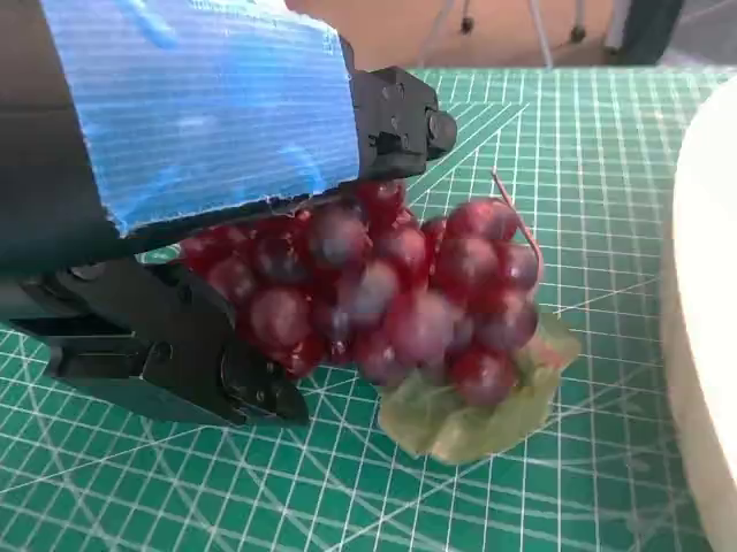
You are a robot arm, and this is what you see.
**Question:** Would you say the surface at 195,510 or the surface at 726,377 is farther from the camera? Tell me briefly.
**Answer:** The surface at 195,510 is the more distant one.

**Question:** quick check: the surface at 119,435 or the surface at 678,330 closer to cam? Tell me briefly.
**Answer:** Closer: the surface at 678,330

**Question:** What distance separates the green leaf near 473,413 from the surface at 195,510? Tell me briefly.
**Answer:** It's about 9.4cm.

